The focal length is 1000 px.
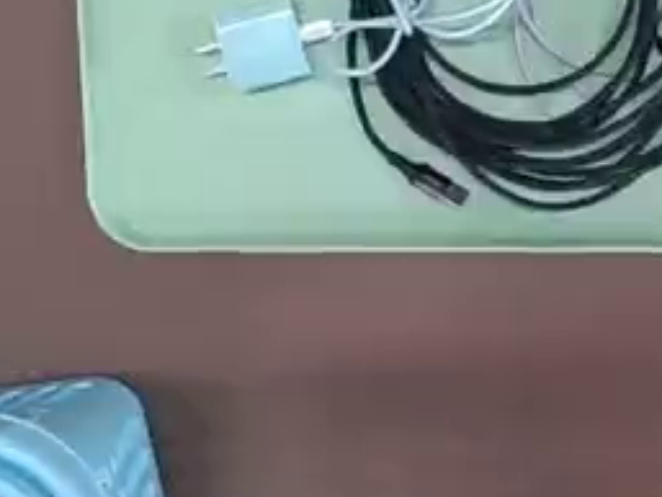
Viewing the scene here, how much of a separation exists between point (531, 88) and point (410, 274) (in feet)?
0.401

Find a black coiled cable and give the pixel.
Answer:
(614, 16)

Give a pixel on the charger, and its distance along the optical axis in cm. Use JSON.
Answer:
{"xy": [261, 45], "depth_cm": 54.4}

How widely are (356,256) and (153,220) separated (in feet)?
0.380

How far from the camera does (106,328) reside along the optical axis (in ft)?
1.915

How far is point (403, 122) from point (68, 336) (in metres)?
0.228

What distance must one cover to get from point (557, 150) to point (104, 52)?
0.253m

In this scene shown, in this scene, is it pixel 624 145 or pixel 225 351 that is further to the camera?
pixel 225 351

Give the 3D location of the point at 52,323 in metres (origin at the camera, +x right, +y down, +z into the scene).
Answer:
(-0.159, 0.043, 0.587)

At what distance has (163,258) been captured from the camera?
1.881 feet

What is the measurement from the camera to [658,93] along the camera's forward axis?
0.515 meters

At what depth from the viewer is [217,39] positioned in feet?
1.792

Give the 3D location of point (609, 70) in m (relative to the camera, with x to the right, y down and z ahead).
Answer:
(0.150, -0.096, 0.529)

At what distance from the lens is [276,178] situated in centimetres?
55.9

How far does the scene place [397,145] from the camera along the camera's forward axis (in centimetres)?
54.9

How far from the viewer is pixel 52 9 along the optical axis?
556mm

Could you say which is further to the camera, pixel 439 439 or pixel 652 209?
pixel 439 439

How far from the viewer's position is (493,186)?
1.783ft
